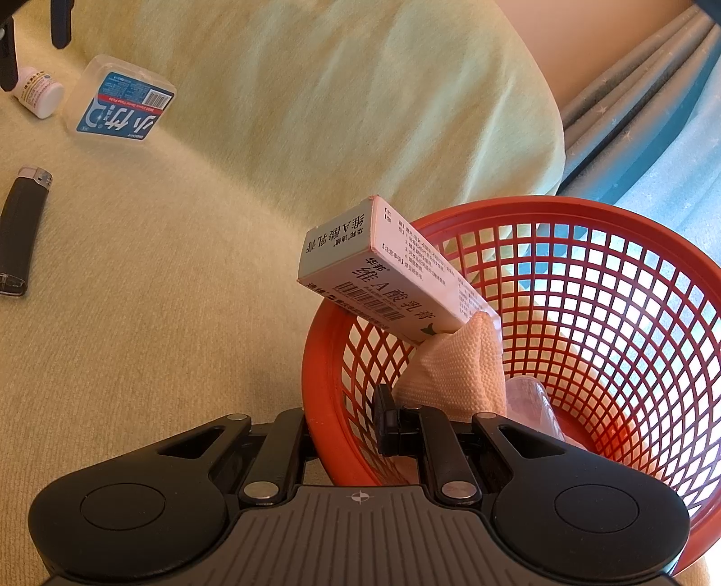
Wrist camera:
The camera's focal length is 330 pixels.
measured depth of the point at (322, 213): 42.3 cm
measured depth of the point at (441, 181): 40.7 cm
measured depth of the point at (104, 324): 12.6 cm
